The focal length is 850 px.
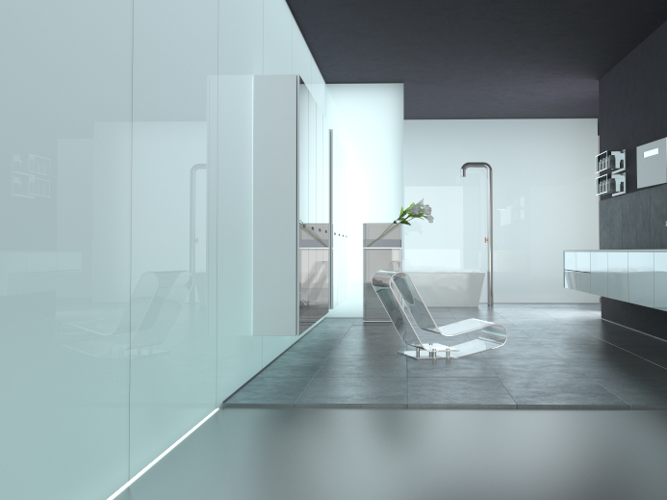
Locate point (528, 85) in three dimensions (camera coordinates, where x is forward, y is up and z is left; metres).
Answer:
(13.79, 2.70, -3.21)

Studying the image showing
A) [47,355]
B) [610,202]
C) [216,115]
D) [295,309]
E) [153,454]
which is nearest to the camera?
[47,355]

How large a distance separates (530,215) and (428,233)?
2.11m

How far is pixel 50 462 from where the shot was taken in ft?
10.5

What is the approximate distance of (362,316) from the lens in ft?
44.9

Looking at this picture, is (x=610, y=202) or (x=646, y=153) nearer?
(x=646, y=153)

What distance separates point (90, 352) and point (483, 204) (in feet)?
47.1

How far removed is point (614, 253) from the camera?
9433 millimetres

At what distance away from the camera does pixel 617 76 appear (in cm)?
1216

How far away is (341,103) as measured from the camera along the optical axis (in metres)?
13.7

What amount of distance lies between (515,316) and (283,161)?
7.65 meters

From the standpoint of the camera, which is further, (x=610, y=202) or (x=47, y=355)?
(x=610, y=202)

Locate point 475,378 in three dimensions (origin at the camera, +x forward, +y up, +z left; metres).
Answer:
(7.18, -1.08, -1.20)

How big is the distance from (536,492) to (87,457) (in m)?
1.96

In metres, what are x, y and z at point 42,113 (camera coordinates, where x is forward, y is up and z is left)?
(3.10, 0.49, 1.04)

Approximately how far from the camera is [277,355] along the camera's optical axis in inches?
343

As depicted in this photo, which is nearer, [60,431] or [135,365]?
[60,431]

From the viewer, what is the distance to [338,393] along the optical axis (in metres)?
6.47

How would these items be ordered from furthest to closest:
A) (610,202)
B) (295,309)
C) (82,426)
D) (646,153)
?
1. (610,202)
2. (646,153)
3. (295,309)
4. (82,426)

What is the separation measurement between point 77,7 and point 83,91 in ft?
1.08

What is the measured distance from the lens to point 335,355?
29.1 feet

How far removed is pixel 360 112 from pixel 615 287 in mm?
5709

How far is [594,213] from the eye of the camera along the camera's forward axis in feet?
56.2
